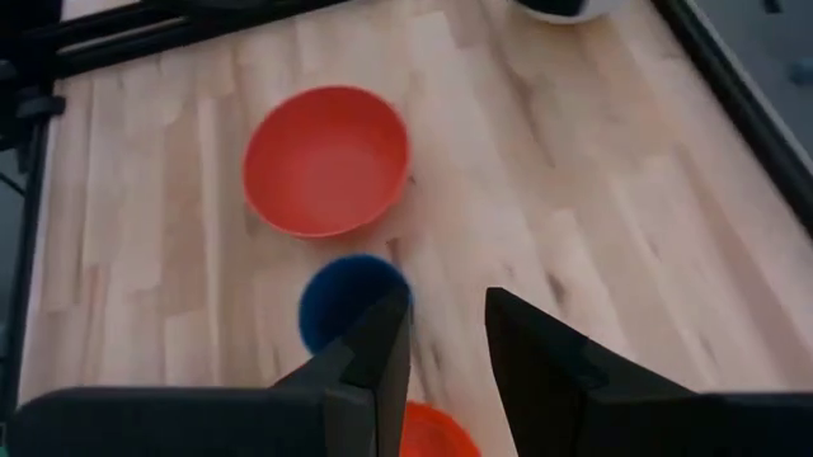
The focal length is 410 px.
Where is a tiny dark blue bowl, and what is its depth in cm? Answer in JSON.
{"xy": [349, 298], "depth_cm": 31.9}
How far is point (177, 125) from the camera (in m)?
0.475
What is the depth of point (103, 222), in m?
0.436
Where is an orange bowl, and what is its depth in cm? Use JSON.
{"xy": [432, 437], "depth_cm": 32.9}
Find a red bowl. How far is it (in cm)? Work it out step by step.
Location: (328, 160)
Opposite edges: (326, 86), (326, 236)
Apparent size = 236 - 86 = 150 px
Actual size: about 14.0 cm
Depth = focal length * actual size / apparent size = 410 * 14.0 / 150 = 38.3 cm
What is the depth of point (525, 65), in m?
0.457
